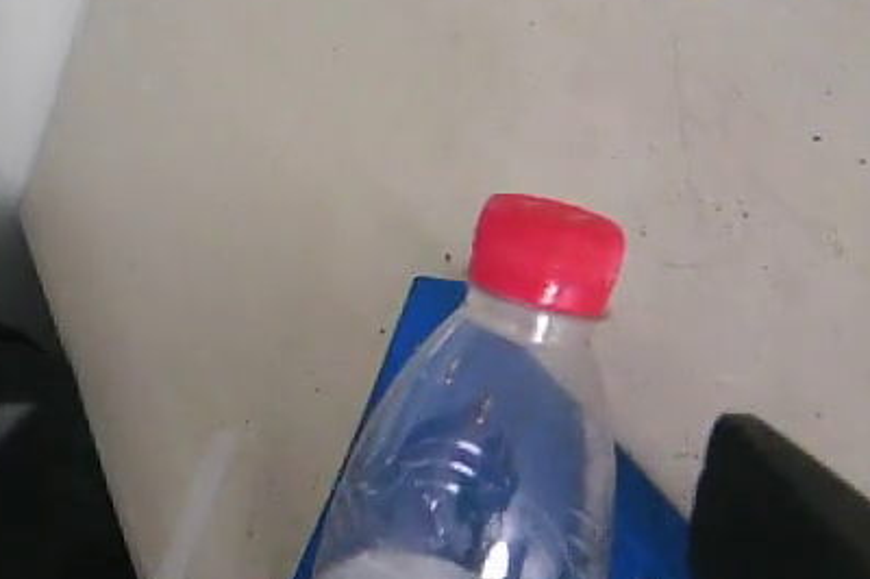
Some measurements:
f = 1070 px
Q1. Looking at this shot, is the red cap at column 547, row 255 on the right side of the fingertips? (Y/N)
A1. Y

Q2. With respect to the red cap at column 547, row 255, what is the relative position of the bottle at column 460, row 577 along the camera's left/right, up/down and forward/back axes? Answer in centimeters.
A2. 1.9 cm left; 6.3 cm down; 0.8 cm back

